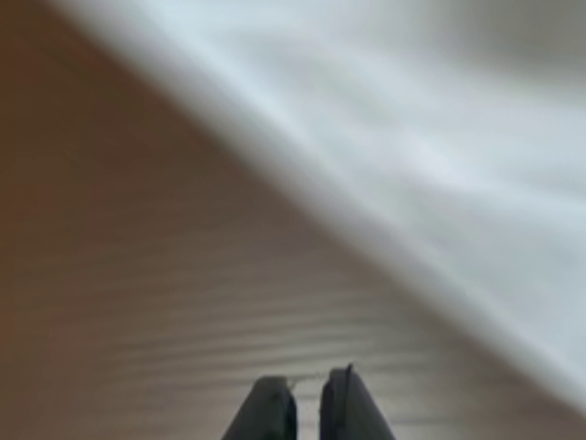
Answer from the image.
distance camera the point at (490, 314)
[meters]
0.204 m
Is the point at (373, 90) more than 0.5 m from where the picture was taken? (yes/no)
No
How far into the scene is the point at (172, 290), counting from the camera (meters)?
0.229 m
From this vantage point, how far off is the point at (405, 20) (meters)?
0.195 m
